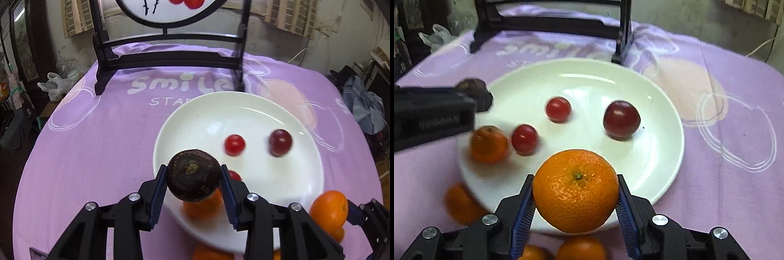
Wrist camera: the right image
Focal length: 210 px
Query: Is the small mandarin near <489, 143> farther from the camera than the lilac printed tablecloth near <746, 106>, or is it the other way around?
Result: The lilac printed tablecloth.
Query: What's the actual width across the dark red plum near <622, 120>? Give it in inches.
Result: 1.6 inches.
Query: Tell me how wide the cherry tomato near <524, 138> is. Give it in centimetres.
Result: 3.0 centimetres.
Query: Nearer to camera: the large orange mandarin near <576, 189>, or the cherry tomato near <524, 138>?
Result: The large orange mandarin.
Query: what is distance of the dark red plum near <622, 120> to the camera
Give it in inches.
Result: 8.5 inches.
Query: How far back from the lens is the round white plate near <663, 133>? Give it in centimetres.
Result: 22.6 centimetres.
